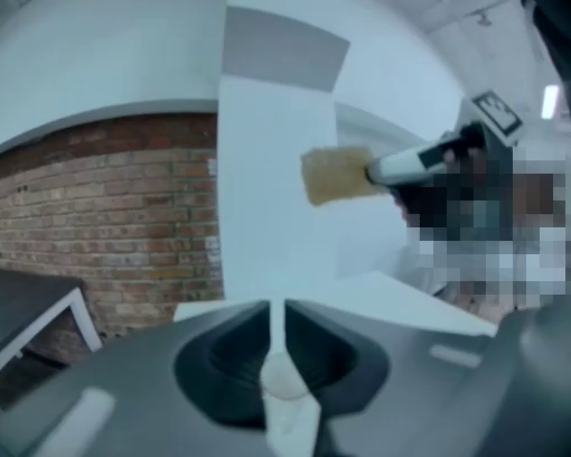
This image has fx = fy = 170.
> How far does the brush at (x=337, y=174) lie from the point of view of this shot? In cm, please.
16.3
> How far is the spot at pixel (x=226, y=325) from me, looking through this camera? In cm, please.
7.3
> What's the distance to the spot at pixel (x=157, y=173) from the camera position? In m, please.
0.520
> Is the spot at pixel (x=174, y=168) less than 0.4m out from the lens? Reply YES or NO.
NO
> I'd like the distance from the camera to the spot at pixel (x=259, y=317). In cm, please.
9.9
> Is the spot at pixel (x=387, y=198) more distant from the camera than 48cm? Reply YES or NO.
YES
